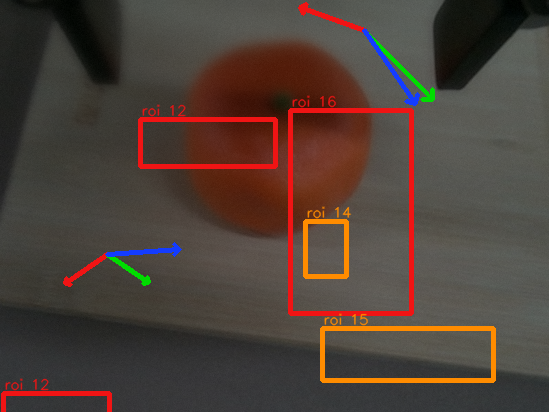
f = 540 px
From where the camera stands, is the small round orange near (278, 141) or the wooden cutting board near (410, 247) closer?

small round orange

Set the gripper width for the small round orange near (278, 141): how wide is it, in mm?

69

